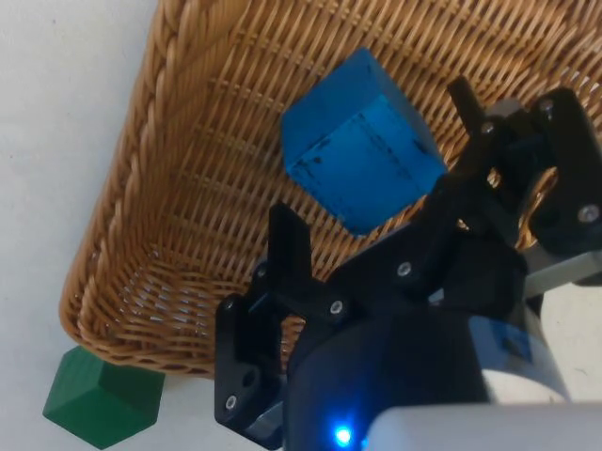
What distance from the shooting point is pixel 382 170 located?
22.9cm

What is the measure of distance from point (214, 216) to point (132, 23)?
100mm

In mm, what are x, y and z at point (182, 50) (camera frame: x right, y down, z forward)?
(-42, -65, 202)

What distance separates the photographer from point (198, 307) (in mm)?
319

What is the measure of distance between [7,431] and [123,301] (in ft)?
0.748

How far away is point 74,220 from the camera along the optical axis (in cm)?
32.3

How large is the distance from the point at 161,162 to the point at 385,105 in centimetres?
10.2

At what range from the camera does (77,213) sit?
0.320m

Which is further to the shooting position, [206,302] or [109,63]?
[206,302]

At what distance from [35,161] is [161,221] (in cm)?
7.1

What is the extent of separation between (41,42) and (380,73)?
0.154 meters

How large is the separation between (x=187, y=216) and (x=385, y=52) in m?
0.130

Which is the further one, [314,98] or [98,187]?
[98,187]

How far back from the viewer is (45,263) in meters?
0.341

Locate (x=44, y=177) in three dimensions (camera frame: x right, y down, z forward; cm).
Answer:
(-13.6, -3.1, 30.5)

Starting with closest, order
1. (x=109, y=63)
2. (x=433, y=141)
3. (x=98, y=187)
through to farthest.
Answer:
(x=433, y=141)
(x=109, y=63)
(x=98, y=187)

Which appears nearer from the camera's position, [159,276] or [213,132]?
[213,132]

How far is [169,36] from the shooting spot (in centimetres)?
19.9

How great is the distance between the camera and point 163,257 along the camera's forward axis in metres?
0.319

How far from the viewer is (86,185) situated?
309 millimetres

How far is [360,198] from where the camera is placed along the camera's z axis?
238 mm

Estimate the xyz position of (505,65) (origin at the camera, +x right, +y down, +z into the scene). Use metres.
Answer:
(0.093, -0.079, 0.266)

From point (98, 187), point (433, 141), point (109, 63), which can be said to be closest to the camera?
point (433, 141)
